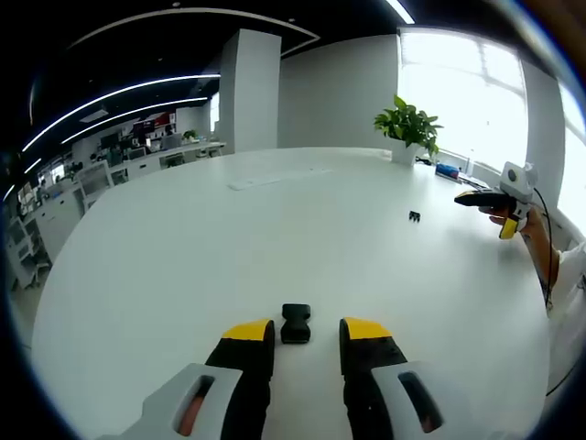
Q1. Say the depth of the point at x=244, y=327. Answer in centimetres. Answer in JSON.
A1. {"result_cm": 9.2}

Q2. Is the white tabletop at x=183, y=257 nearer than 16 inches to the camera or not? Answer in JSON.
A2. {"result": true}

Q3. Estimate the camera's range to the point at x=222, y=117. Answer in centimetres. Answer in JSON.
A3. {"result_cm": 251.3}

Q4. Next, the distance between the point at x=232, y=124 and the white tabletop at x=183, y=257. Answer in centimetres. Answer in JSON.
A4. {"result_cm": 280.3}

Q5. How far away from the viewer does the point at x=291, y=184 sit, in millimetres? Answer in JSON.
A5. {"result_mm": 415}

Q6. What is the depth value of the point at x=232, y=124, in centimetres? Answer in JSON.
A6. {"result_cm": 235.9}

